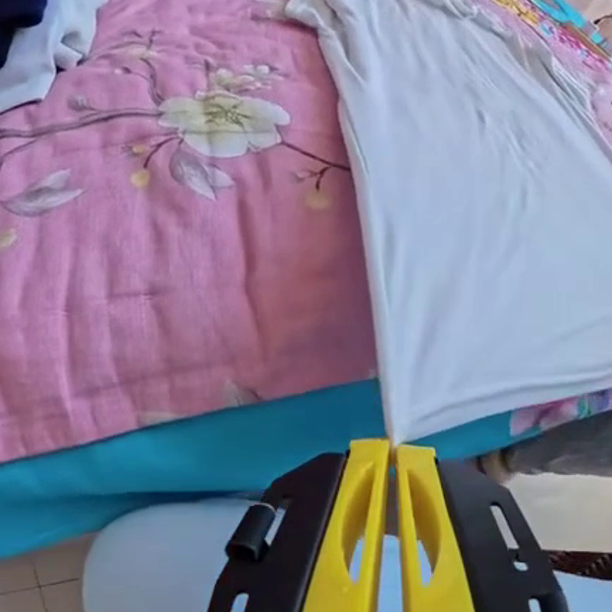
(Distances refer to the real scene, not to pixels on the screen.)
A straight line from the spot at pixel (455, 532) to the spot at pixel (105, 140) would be 37 cm long.
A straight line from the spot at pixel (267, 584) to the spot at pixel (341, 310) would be 23 cm long.
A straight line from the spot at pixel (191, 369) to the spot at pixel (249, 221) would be 12 cm long.
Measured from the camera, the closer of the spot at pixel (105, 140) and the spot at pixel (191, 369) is the spot at pixel (191, 369).
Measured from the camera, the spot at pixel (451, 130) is 41 cm away.
